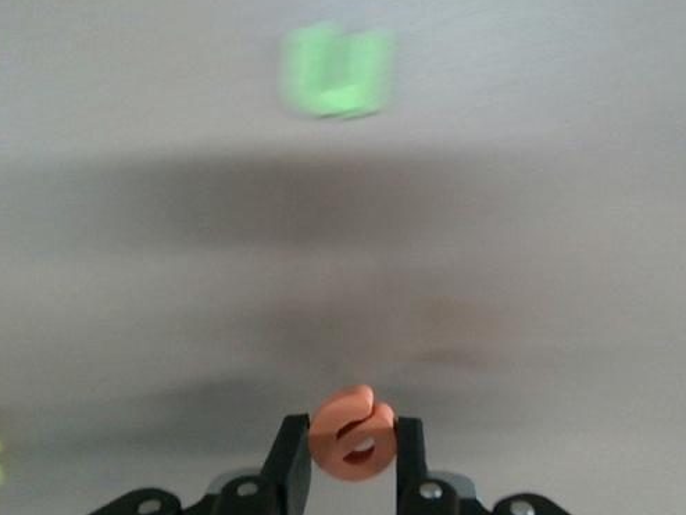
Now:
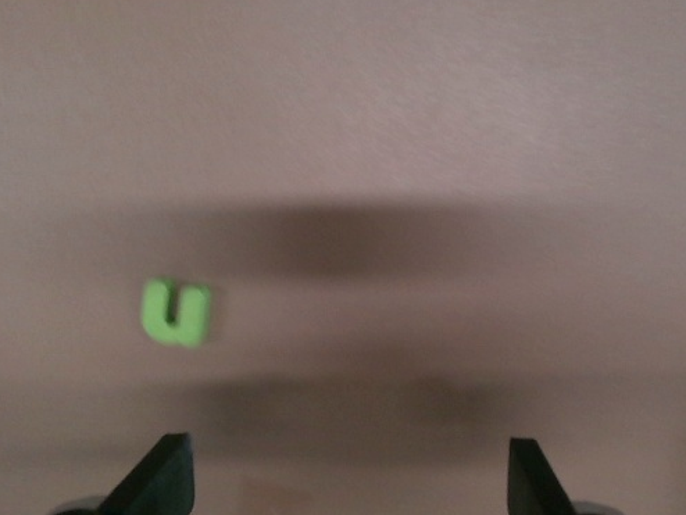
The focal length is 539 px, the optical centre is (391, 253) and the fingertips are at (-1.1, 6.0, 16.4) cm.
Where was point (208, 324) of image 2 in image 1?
[385, 79]
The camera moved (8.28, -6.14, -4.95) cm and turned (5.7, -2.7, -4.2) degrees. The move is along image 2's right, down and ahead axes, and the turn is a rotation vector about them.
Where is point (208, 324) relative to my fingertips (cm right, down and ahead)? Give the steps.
Same point in image 1: (385, 79)
Lens distortion: small
With the camera's turn undone = (385, 79) rotated by (-5.7, 2.7, 4.2) degrees = (421, 137)
Parallax in x = 421 - 208 = 213 px
Pixels from centre = 421 - 391 = 30 px
Depth = (focal length * move right - pixels from centre * move ahead) / parallax = (539 * 8.28 - 30 * (-4.95)) / 213 = (4462.92 - (-148.5)) / 213 = 4611.42 / 213 = 21.6 cm
Right of the camera = (x - centre x) * depth / focal length = (208 - 391) * 21.6 / 539 = -7.3 cm
Down from the camera = (y - centre y) * depth / focal length = (324 - 253) * 21.6 / 539 = 2.8 cm
From the fingertips = (right, down, depth) - fingertips = (-7.3, 2.8, 21.6) - (-1.1, 6.0, 16.4) = (-6.2, -3.2, 5.2) cm
Would the fingertips close on that exact spot? no
